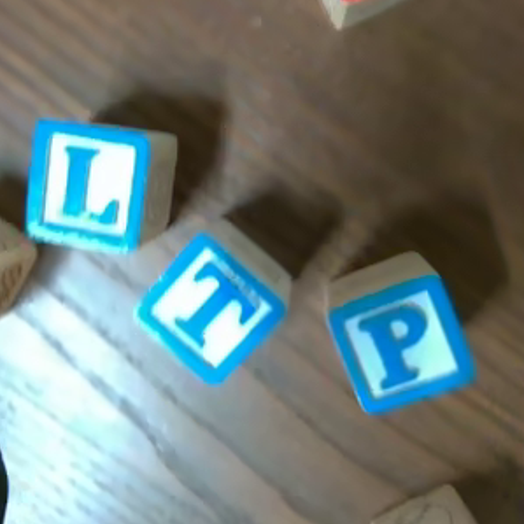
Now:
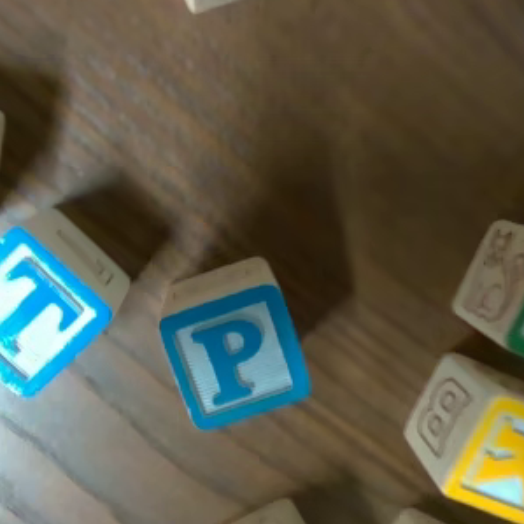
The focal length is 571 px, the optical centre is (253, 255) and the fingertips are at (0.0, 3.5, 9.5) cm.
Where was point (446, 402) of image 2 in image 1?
out of view
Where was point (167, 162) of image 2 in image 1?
[321, 169]
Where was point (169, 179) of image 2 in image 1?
[323, 185]
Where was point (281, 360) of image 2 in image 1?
[445, 346]
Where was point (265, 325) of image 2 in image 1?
[428, 312]
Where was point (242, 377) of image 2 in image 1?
[407, 363]
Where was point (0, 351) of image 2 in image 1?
[190, 345]
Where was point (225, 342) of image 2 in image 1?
[390, 330]
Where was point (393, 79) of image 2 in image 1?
out of view
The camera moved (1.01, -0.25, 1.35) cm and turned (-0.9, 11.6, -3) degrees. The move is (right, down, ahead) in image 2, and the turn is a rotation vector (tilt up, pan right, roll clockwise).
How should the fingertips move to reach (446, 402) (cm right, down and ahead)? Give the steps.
In image 1: out of view, so can't triangulate
Depth ≈ 15.8 cm
Right of the camera = (x − centre x) × depth ÷ focal length = (446 − 253) × 15.8 ÷ 571 = 5.3 cm
Down from the camera = (y − centre y) × depth ÷ focal length = (402 − 255) × 15.8 ÷ 571 = 4.1 cm
Offset = (right, down, depth) − fingertips = (5.3, 4.1, 15.8) − (0.0, 3.5, 9.5) = (5.3, 0.6, 6.3) cm
Between the fingers? no
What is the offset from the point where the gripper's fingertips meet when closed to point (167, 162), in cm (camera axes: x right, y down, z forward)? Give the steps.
In image 1: (321, 169)
Lens distortion: small
With the camera's turn undone = (321, 169) rotated by (0.9, -11.6, 3) degrees = (210, 161)
Parallax in x = 210 − 167 = 43 px
Pixels from centre = 210 − 253 = -43 px
Depth = (focal length × move right − pixels from centre × move ahead) ÷ parallax = (571 × 1.01 − (-43) × 1.35) ÷ 43 = (576.71 − (-58.05)) ÷ 43 = 634.76 ÷ 43 = 14.8 cm
Right of the camera = (x − centre x) × depth ÷ focal length = (167 − 253) × 14.8 ÷ 571 = -2.2 cm
Down from the camera = (y − centre y) × depth ÷ focal length = (162 − 255) × 14.8 ÷ 571 = -2.4 cm
Offset = (right, down, depth) − fingertips = (-2.2, -2.4, 14.8) − (0.0, 3.5, 9.5) = (-2.2, -5.9, 5.3) cm
Between the fingers? no
